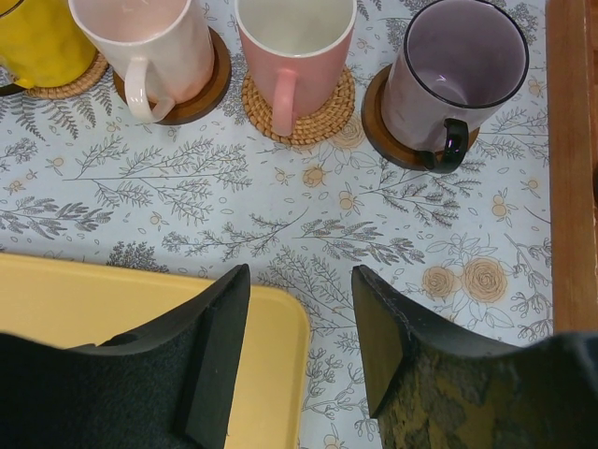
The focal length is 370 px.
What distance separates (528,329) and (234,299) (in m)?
0.292

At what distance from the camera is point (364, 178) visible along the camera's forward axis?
0.331 metres

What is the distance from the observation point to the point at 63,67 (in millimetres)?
315

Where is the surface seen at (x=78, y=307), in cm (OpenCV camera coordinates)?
(-18.6, 6.5, 30.1)

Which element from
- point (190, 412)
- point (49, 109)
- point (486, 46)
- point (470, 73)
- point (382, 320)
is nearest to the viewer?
point (190, 412)

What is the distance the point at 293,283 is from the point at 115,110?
0.762 ft

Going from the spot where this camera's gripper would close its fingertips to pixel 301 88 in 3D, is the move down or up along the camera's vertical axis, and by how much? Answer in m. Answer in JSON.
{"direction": "up", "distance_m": 0.120}

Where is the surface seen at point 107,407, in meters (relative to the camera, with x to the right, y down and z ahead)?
(-0.026, 0.024, 0.049)

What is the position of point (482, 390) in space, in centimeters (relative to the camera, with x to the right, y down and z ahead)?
(2.4, 2.2, 4.8)

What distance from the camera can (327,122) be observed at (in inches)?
13.20

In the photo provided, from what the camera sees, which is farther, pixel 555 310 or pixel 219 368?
pixel 555 310

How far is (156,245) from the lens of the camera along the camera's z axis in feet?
1.036

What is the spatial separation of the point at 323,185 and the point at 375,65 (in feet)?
0.436

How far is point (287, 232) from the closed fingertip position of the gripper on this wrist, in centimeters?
17.2

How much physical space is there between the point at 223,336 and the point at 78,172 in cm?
30.1

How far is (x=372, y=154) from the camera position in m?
0.336

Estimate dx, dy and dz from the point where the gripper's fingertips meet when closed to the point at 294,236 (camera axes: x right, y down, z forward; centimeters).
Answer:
(-0.6, -1.2, 17.0)

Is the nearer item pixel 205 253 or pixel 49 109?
pixel 205 253

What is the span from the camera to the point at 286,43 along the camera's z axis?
0.307 m

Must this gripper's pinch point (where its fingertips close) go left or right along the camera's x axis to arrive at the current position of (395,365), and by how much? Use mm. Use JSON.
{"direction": "right", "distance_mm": 21}

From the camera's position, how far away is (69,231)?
0.317 metres

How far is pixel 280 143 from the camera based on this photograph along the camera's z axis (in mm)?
336

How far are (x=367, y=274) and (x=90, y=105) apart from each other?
334 millimetres

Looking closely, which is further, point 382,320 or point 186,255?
point 186,255

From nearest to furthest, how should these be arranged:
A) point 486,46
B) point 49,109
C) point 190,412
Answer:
point 190,412 < point 486,46 < point 49,109

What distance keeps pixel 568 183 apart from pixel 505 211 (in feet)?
0.174

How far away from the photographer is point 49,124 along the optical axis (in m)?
0.337
